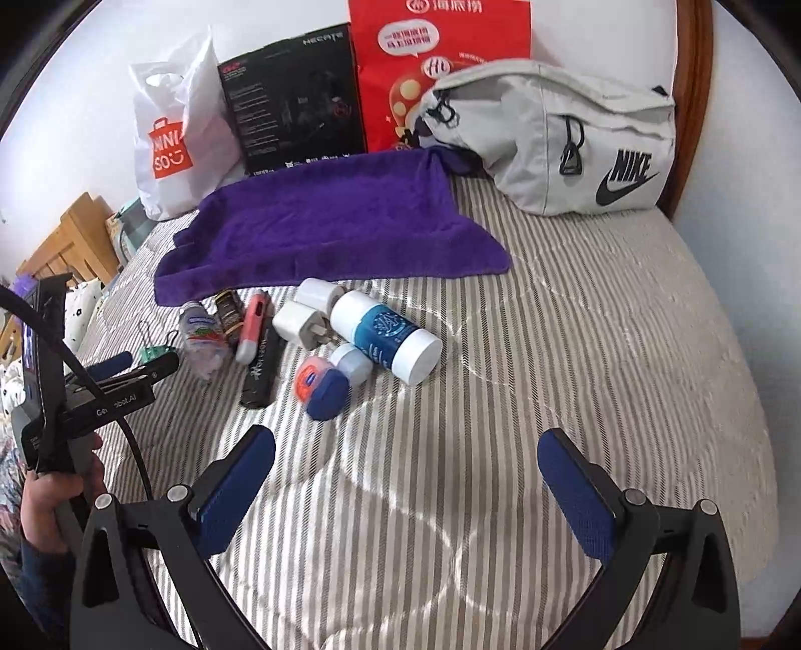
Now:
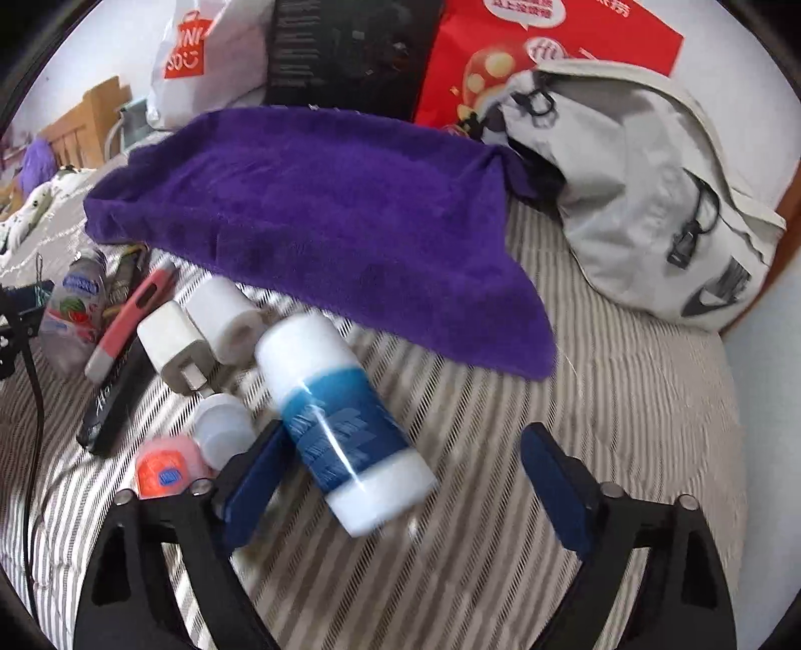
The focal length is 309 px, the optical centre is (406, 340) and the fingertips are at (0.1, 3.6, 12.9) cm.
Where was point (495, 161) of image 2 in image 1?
[434, 158]
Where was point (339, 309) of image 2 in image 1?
[383, 274]
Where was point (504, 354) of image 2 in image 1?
[478, 265]
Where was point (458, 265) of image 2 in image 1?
[435, 228]
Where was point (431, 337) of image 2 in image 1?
[435, 269]
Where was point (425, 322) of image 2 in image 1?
[428, 263]
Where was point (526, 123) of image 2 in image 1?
[443, 127]
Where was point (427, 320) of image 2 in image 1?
[429, 262]
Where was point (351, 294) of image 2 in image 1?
[386, 263]
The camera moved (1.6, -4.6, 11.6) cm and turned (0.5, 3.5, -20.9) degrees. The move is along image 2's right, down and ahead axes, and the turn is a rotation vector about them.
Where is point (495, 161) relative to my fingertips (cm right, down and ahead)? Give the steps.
Same point in image 1: (434, 158)
Lens distortion: too large to triangulate
Depth ≈ 22.5 cm
Right of the camera ≈ 7.7 cm
Down from the camera ≈ -15.3 cm
Offset = (right, down, depth) - fingertips = (7.7, -15.3, 22.5) - (0.1, 3.6, 12.9) = (7.6, -18.9, 9.6) cm
Between the fingers? no
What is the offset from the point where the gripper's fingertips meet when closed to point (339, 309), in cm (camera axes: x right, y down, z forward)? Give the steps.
Same point in image 1: (383, 274)
Lens distortion: small
Corrected for the turn = (383, 274) rotated by (-0.5, -3.5, 20.9) degrees = (389, 269)
Parallax in x = 389 - 339 = 50 px
Pixels from centre = 389 - 406 = -17 px
Depth = (focal length * move right - pixels from centre * move ahead) / parallax = (309 * 1.6 - (-17) * 11.6) / 50 = (494.4 - (-197.2)) / 50 = 691.6 / 50 = 13.8 cm
Right of the camera = (x - centre x) * depth / focal length = (339 - 406) * 13.8 / 309 = -3.0 cm
Down from the camera = (y - centre y) * depth / focal length = (309 - 340) * 13.8 / 309 = -1.4 cm
Offset = (right, down, depth) - fingertips = (-3.0, -1.4, 13.8) - (0.1, 3.6, 12.9) = (-3.1, -5.0, 0.9) cm
Between the fingers? no
